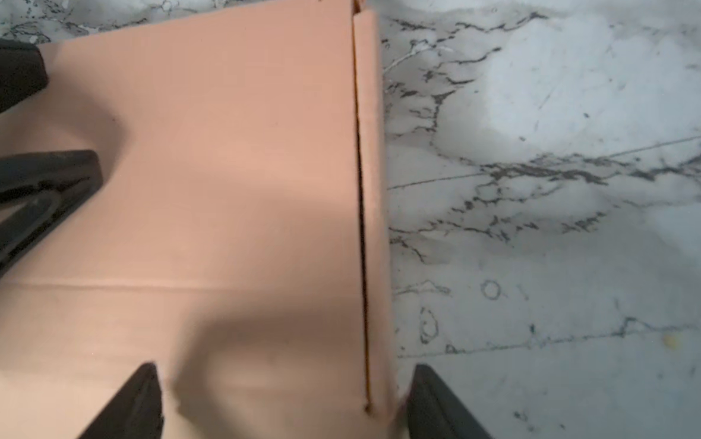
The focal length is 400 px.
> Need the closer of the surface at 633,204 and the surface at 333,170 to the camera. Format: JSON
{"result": "surface at 333,170"}
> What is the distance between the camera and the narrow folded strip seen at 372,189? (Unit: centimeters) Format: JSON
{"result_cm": 9.9}
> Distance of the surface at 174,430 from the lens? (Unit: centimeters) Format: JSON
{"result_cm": 10.2}
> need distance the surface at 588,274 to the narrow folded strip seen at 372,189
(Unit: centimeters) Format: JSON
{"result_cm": 8.0}
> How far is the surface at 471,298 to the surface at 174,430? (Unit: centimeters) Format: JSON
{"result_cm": 9.5}
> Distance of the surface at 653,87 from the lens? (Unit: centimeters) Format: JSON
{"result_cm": 13.8}
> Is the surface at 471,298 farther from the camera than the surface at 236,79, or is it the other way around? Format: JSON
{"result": "surface at 471,298"}
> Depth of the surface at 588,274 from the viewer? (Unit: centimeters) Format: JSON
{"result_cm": 13.8}
